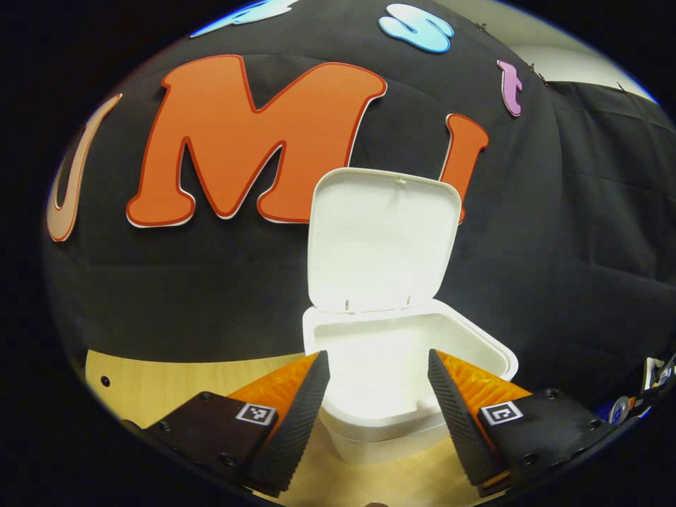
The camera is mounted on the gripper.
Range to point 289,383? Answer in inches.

3.9 in

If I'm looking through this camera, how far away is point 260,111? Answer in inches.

9.6 in

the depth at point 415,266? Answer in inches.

11.5 in

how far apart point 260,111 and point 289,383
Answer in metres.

0.344 m

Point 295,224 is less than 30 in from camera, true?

yes

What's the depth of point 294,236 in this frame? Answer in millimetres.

358 mm

